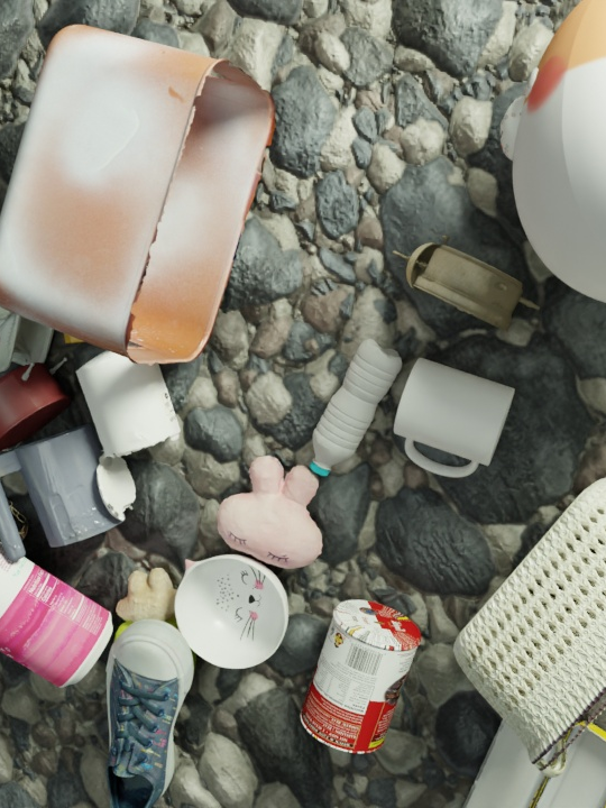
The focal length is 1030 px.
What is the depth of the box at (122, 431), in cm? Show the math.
Edge pixels: (95, 356), (124, 518)
Actual size: about 16.1 cm
Size in the image = sqrt((124 - 95)^2 + (518 - 356)^2) = 165 px
Distance from the camera = focal length * actual size / size in the image = 1030 * 16.1 / 165 = 100.5 cm
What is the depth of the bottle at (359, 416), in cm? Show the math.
Edge pixels: (385, 348), (316, 474)
Actual size: about 13.5 cm
Size in the image = sqrt((385 - 316)^2 + (474 - 348)^2) = 144 px
Distance from the camera = focal length * actual size / size in the image = 1030 * 13.5 / 144 = 96.6 cm
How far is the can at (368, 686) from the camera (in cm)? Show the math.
Edge pixels: (384, 604), (336, 749)
Actual size: about 14.7 cm
Size in the image = sqrt((384 - 336)^2 + (749 - 604)^2) = 153 px
Distance from the camera = focal length * actual size / size in the image = 1030 * 14.7 / 153 = 99.0 cm
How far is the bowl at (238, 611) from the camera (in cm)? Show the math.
Edge pixels: (173, 611), (288, 611)
Actual size: about 11.4 cm
Size in the image = 288 - 173 = 115 px
Distance from the camera = focal length * actual size / size in the image = 1030 * 11.4 / 115 = 102.1 cm
